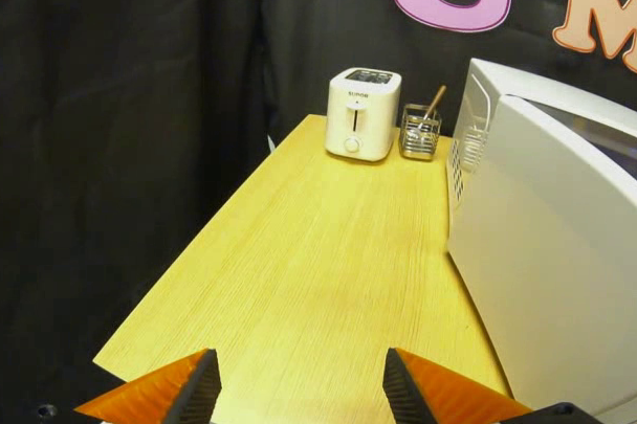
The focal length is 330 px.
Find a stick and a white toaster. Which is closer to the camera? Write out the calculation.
Stick: pixel (437, 99), depth ≈ 63.9 cm
White toaster: pixel (363, 112), depth ≈ 54.8 cm
Compare the depths: 54.8 < 63.9
Closer: white toaster
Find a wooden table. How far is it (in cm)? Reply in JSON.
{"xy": [326, 269], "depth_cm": 39.1}
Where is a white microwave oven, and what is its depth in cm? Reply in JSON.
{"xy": [524, 101], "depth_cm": 25.9}
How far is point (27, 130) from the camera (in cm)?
28.0
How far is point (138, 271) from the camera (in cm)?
50.3
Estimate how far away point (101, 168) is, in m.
0.397
